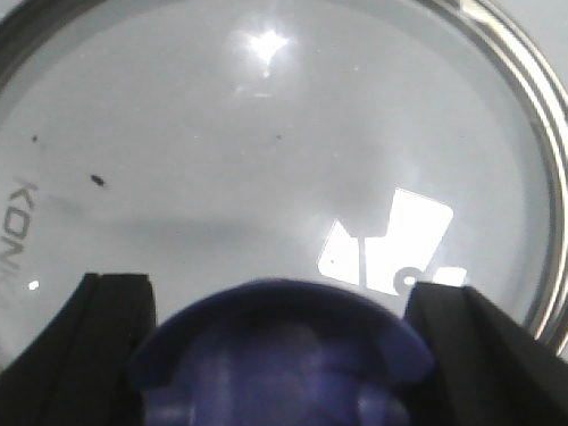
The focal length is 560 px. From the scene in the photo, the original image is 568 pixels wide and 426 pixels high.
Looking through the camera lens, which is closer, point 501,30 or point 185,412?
point 185,412

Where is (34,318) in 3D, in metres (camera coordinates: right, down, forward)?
(-0.070, 0.030, 0.158)

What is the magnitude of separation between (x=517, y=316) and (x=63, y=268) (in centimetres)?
13.3

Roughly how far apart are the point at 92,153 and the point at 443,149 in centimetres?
9.2

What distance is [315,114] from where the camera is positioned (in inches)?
5.63

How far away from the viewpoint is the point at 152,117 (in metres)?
0.140

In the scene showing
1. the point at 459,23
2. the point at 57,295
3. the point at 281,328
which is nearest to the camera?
the point at 281,328

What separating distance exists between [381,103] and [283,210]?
39mm

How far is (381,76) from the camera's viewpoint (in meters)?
0.141

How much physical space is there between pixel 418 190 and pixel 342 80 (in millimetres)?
38

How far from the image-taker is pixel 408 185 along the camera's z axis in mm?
153

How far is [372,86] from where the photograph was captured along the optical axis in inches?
5.57

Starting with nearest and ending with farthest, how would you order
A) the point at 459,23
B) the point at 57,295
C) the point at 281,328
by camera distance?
the point at 281,328, the point at 459,23, the point at 57,295

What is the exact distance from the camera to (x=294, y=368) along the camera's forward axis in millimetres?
97

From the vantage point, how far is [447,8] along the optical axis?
0.134 metres

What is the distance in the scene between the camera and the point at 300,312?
92 mm

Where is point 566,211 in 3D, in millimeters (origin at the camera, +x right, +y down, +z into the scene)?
(78, 0, 156)

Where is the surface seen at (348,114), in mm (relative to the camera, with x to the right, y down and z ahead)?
(17, -26, 144)

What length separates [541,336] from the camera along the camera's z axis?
168mm

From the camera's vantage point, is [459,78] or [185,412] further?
[459,78]

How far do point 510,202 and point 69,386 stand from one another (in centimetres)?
12.5

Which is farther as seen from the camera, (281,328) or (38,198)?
(38,198)
